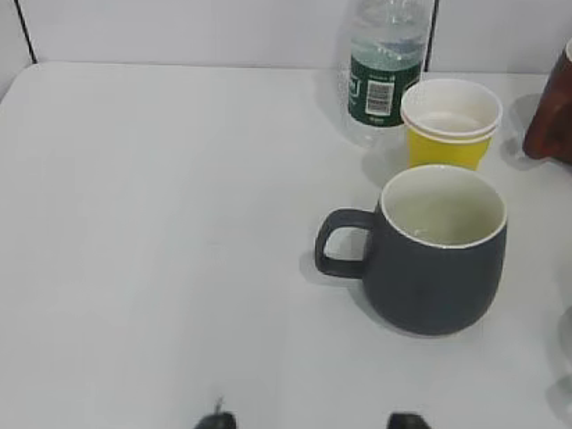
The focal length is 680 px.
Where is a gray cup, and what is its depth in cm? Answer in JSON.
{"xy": [431, 246], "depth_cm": 39.0}
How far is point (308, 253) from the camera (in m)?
0.50
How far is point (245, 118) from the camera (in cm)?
62.0
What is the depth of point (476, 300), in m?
0.43
